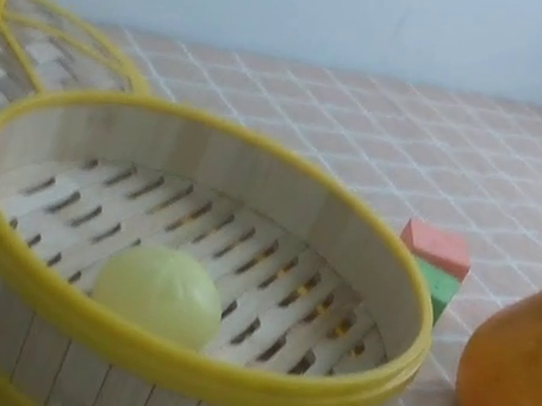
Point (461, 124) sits 38.3 inches from the camera.
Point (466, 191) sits 33.0 inches from the camera.
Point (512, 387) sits 20.2 inches from the camera.
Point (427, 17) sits 38.4 inches from the camera.
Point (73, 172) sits 21.3 inches from the camera.
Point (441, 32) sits 39.2 inches from the camera.
